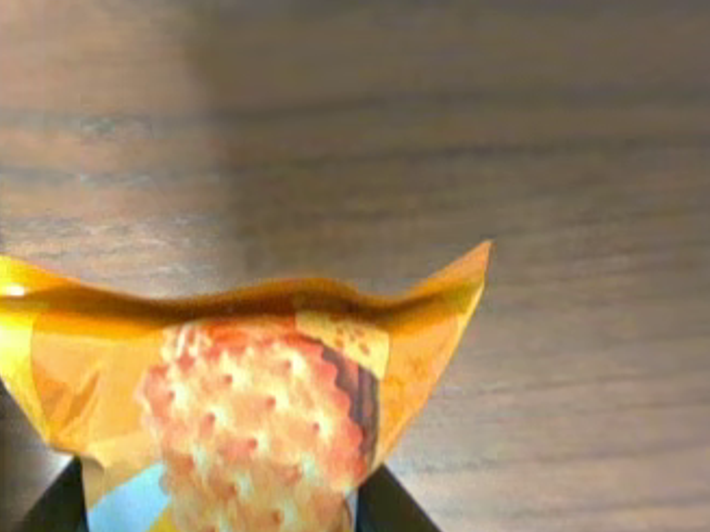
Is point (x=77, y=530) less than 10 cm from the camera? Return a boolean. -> true
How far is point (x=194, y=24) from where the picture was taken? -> Close to 15.3 cm.
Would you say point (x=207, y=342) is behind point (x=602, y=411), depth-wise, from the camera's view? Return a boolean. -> false
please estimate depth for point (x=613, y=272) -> The depth is 16.4 cm.
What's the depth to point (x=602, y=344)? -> Point (x=602, y=344) sits about 16.5 cm away.
